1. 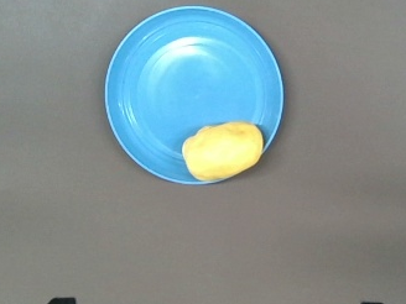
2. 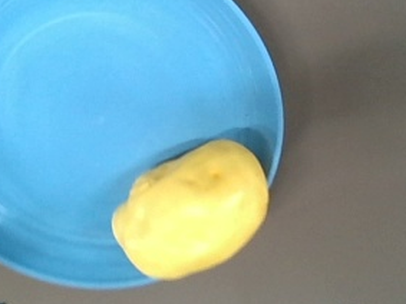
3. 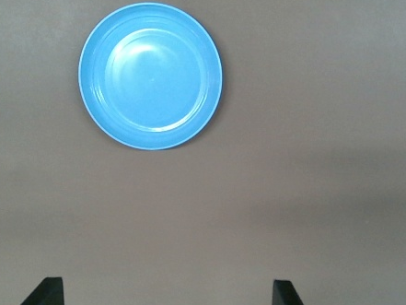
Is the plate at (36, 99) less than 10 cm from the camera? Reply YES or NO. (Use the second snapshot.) NO
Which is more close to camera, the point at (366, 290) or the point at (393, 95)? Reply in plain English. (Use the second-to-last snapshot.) The point at (393, 95) is nearer.
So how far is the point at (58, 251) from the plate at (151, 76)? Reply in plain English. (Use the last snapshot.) Close to 32.3 cm.
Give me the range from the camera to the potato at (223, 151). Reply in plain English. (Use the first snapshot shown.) Its depth is about 51.6 cm.
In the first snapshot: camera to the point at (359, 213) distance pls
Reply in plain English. 56.5 cm or so.
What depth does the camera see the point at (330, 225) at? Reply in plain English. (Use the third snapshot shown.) Estimated at 56.0 cm.
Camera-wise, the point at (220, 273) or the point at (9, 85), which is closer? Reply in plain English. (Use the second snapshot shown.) Closer: the point at (9, 85)
